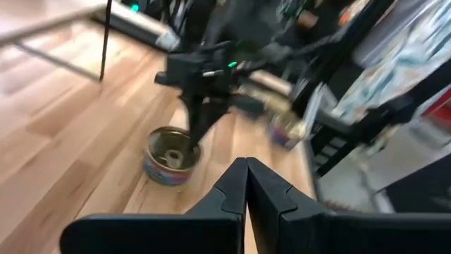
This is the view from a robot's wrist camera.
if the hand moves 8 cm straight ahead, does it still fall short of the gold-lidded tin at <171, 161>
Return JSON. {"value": true}
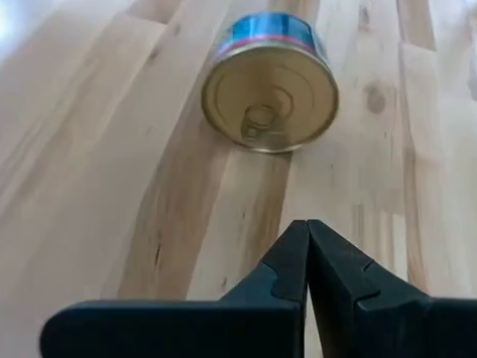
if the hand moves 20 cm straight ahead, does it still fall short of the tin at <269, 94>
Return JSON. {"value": false}
